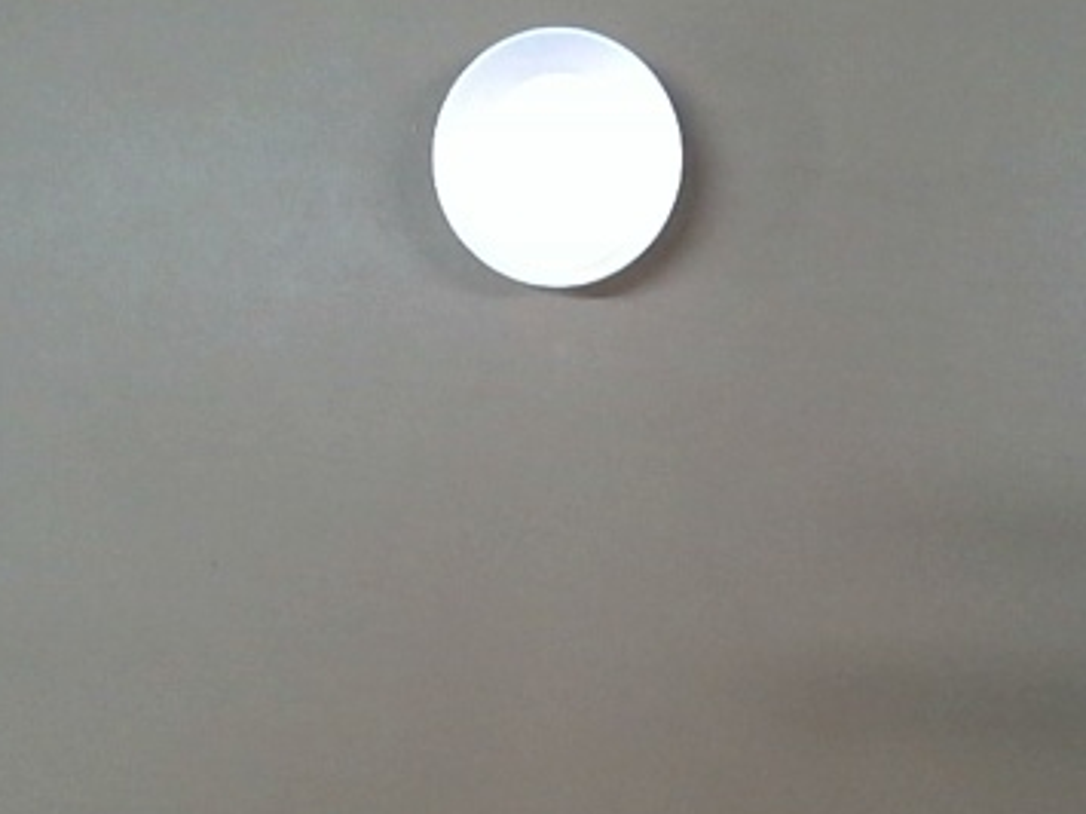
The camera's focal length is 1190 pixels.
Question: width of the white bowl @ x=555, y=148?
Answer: 123 mm

